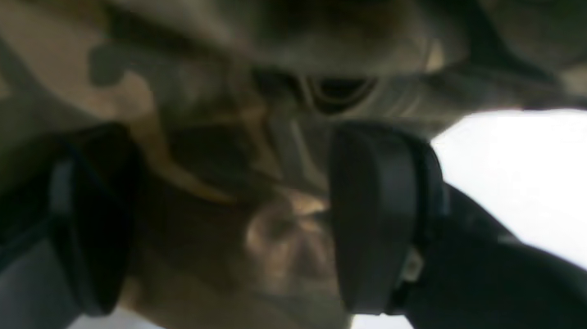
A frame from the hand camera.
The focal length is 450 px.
What's the depth to the spot at pixel column 190, row 225? Answer: Estimated at 10.6 cm.
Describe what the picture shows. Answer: A blurry close-up shows crumpled camouflage-patterned fabric in browns, greens and black, with two dark gripper fingers in front of it and a bright white area at the right.
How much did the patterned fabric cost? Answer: I can't tell its price from the photo.
